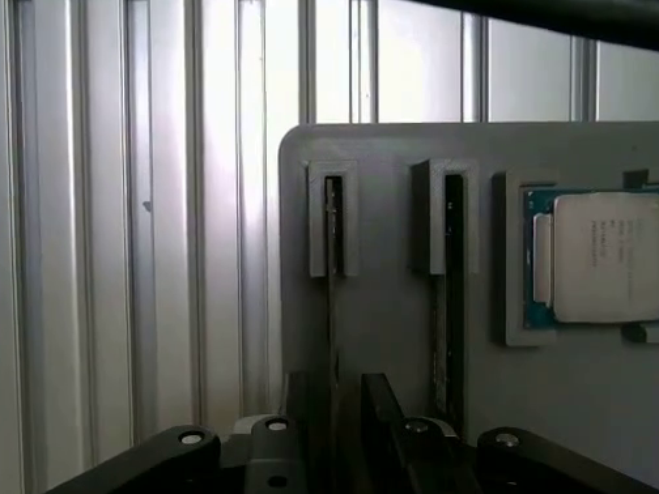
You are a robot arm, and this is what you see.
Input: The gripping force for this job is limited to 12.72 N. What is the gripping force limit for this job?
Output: The gripping force limit for this job is 12.72 N.
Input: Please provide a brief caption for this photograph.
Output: Robot gripper above a grey component fixture
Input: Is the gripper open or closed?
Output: The gripper appears to be open, with a gap visible between its fingers.
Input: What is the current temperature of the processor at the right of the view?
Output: The temperature of the processor cannot be determined from a photograph.
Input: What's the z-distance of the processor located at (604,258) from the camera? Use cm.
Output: 17.1 centimetres
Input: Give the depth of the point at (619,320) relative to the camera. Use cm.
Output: 17.3 centimetres
